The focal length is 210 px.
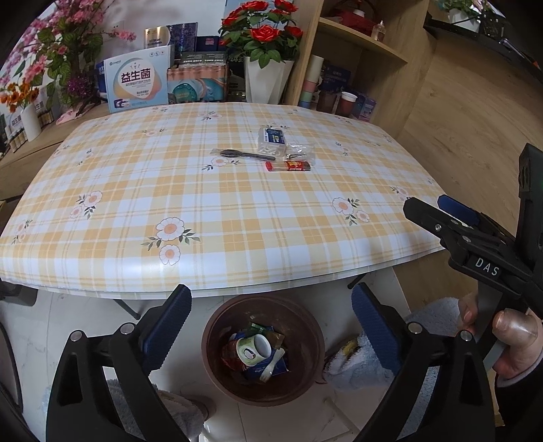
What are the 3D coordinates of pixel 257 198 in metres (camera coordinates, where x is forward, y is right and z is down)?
(0.311, -0.019, -0.042)

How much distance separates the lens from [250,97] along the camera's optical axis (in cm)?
64.6

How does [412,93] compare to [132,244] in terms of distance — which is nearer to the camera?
[132,244]

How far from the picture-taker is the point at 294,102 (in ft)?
2.089

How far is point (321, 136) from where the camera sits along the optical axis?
0.507m

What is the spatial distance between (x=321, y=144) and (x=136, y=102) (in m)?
0.686

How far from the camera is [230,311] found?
0.455m

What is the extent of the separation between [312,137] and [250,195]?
283 mm

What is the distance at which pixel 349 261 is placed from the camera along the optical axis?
277mm

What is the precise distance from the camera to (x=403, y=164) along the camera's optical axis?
0.532 meters

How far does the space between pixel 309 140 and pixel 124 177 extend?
41.4 centimetres

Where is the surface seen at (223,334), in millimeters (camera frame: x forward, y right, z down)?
(535, -134, 312)

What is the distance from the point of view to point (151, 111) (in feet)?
1.618

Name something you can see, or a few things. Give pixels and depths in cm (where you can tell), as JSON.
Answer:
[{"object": "red tube", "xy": [288, 166], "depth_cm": 36.7}, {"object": "blue label", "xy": [271, 139], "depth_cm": 38.6}, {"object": "crumpled clear wrapper", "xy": [299, 151]}, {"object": "brown bin", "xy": [263, 350], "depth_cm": 47.9}, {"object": "plaid tablecloth table", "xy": [135, 190], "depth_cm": 28.1}]

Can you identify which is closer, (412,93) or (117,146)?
(117,146)

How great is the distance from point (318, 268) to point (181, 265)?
0.171 m

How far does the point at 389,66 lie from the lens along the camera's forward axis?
58.9 cm

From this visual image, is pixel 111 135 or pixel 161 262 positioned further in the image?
pixel 111 135
